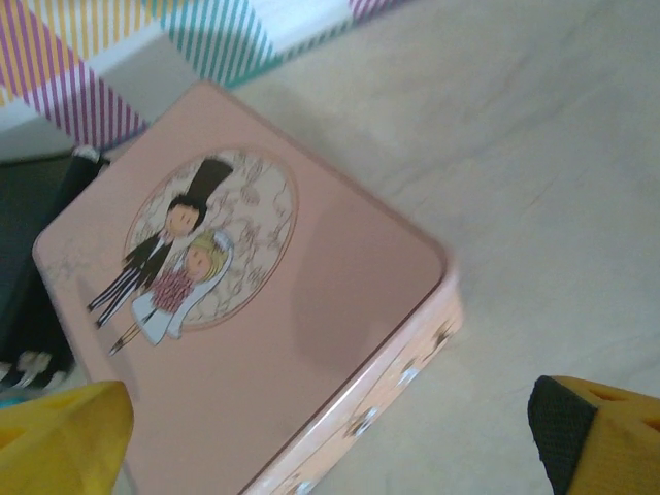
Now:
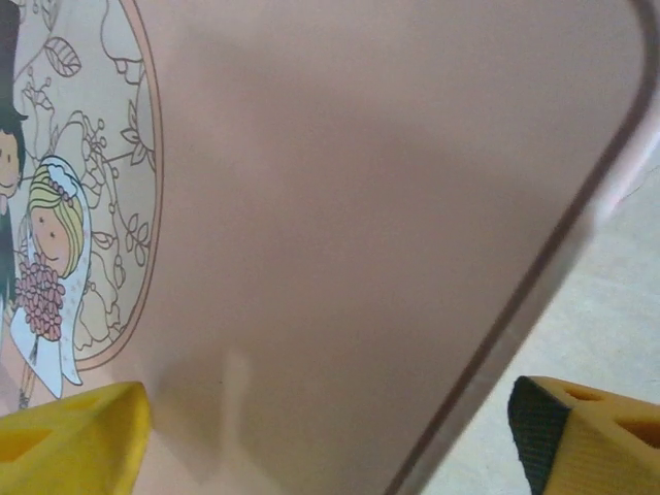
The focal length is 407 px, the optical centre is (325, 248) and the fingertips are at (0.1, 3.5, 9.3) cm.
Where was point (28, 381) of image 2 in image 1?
[131, 333]
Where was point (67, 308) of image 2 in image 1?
[190, 298]
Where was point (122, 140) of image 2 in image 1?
[266, 237]
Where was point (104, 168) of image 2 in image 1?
[251, 244]
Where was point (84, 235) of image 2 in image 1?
[222, 268]
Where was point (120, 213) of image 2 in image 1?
[251, 264]
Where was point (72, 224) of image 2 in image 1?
[217, 261]
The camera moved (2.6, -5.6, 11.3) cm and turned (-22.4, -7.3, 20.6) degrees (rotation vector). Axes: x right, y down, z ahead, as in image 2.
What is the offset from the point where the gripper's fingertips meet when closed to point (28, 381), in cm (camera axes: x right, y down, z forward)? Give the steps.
Match in image 1: (131, 333)
Lens distortion: small
Without the rotation = (131, 333) rotated by (22.4, 7.3, -20.6) degrees = (207, 224)
Shift in x = 207 - 28 = 179 px
Pixels from centre = 207 - 325 = -118 px
Depth = (focal length * move right - pixels from centre * move ahead) / shift = (407 * 2.6 - (-118) * 11.3) / 179 = (1058.2 - (-1333.4)) / 179 = 2391.6 / 179 = 13.4 cm
Right of the camera = (x - centre x) * depth / focal length = (28 - 325) * 13.4 / 407 = -9.8 cm
Down from the camera = (y - centre y) * depth / focal length = (381 - 248) * 13.4 / 407 = 4.4 cm
From the fingertips = (right, down, depth) - fingertips = (-9.8, 4.4, 13.4) - (0.1, 3.5, 9.3) = (-9.9, 0.9, 4.1) cm
Between the fingers? no
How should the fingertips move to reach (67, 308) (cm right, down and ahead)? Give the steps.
Match in image 1: (190, 298)
Lens distortion: small
Without the rotation = (190, 298) rotated by (22.4, 7.3, -20.6) degrees = (241, 175)
Shift in x = 241 - 67 = 174 px
Pixels from centre = 241 - 325 = -84 px
Depth = (focal length * move right - pixels from centre * move ahead) / shift = (407 * 2.6 - (-84) * 11.3) / 174 = (1058.2 - (-949.2)) / 174 = 2007.4 / 174 = 11.5 cm
Right of the camera = (x - centre x) * depth / focal length = (67 - 325) * 11.5 / 407 = -7.3 cm
Down from the camera = (y - centre y) * depth / focal length = (308 - 248) * 11.5 / 407 = 1.7 cm
From the fingertips = (right, down, depth) - fingertips = (-7.3, 1.7, 11.5) - (0.1, 3.5, 9.3) = (-7.4, -1.8, 2.2) cm
Between the fingers? no
